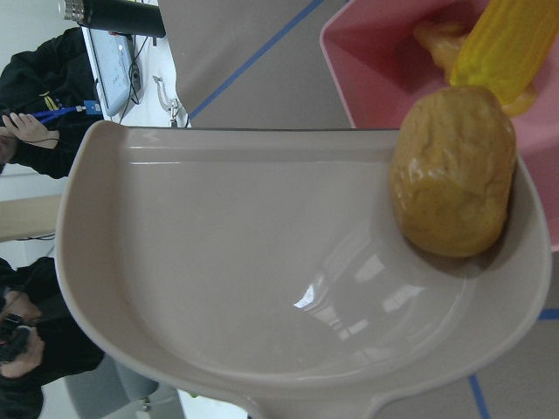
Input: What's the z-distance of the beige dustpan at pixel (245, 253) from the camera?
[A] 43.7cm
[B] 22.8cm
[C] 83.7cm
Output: B
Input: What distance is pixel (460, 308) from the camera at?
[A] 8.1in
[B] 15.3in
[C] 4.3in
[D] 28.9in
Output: A
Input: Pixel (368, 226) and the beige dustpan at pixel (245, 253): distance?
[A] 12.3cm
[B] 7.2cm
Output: B
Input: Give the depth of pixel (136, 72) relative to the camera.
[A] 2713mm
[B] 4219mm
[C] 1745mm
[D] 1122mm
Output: D
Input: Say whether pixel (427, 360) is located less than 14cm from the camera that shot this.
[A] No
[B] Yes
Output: A
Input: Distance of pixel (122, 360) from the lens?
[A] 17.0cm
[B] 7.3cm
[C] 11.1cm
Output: A
